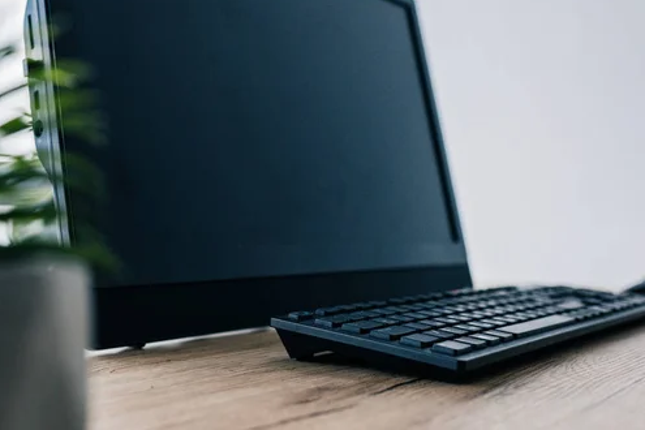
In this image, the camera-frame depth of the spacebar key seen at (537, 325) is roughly 846 mm.
